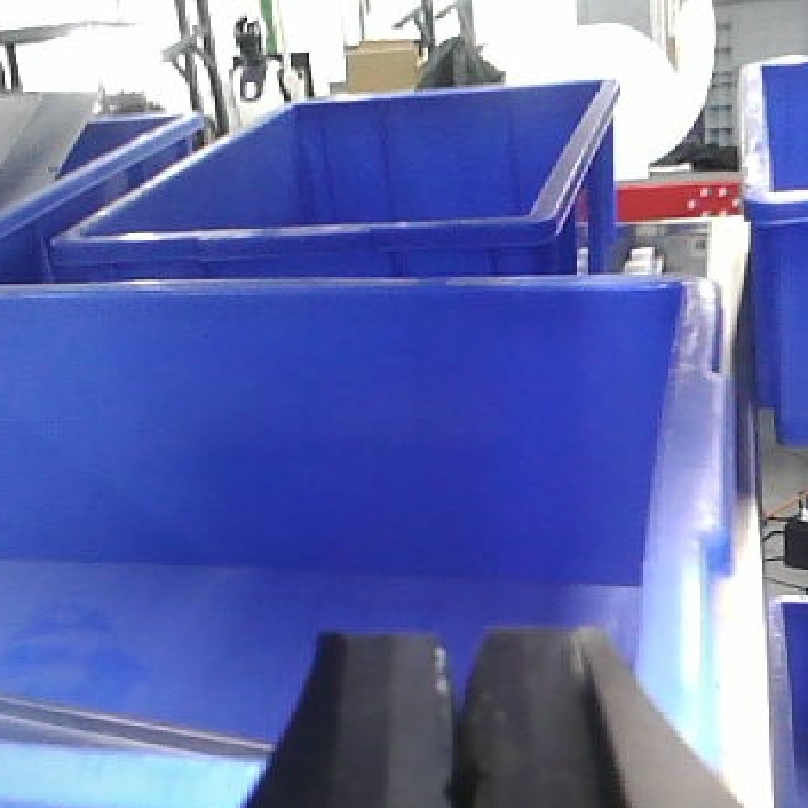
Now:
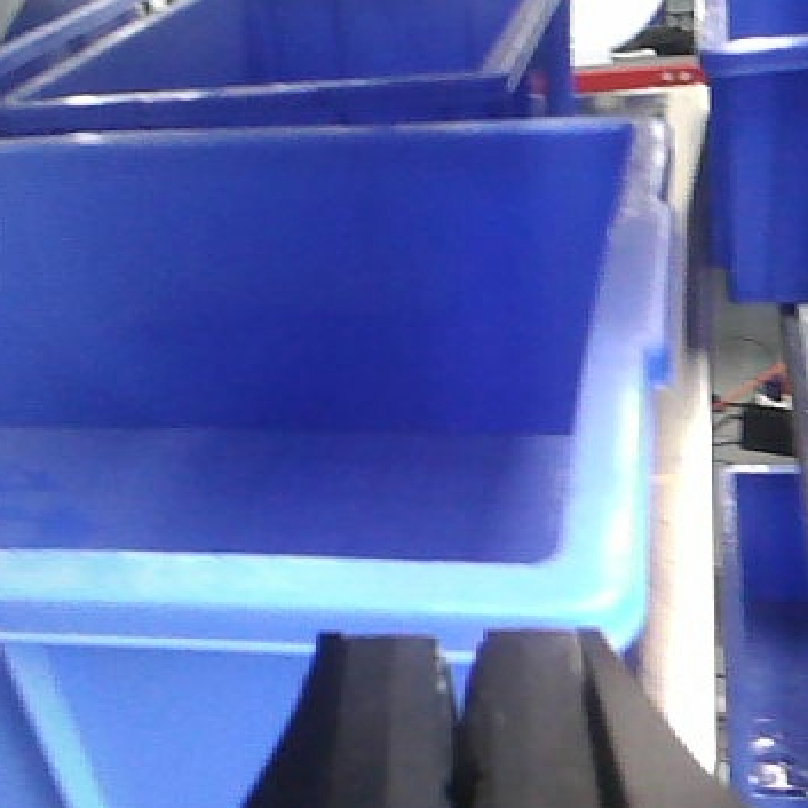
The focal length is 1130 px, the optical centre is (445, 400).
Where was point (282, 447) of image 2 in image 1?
[328, 589]
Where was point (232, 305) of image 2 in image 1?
[283, 448]
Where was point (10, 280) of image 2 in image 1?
[67, 419]
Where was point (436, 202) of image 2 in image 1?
[487, 355]
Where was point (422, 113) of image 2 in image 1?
[472, 257]
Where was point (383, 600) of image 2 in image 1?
out of view
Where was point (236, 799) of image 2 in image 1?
out of view
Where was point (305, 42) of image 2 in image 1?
[354, 171]
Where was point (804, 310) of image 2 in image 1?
out of view
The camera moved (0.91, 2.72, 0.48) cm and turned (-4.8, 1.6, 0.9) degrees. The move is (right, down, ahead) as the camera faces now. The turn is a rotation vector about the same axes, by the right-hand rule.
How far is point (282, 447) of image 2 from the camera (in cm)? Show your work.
Same point in image 1: (328, 589)
Lens distortion: small
Corrected for the turn = (328, 589) rotated by (4.8, -1.6, -0.9) degrees = (300, 495)
Shift in y = 495 - 447 = 48 px
Pixels from centre = 495 - 400 = 95 px
Depth = (focal length * move down - pixels from centre * move ahead) / shift = (1130 * 2.72 - 95 * 0.48) / 48 = (3073.6 - 45.6) / 48 = 3028 / 48 = 63.1 cm
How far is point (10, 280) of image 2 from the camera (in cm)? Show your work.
Same point in image 1: (67, 419)
Lens distortion: small
Corrected for the turn = (67, 419) rotated by (4.8, -1.6, -0.9) degrees = (30, 330)
Shift in y = 330 - 280 = 50 px
Pixels from centre = 330 - 400 = -70 px
Depth = (focal length * move down - pixels from centre * move ahead) / shift = (1130 * 2.72 - (-70) * 0.48) / 50 = (3073.6 - (-33.6)) / 50 = 3107.2 / 50 = 62.1 cm
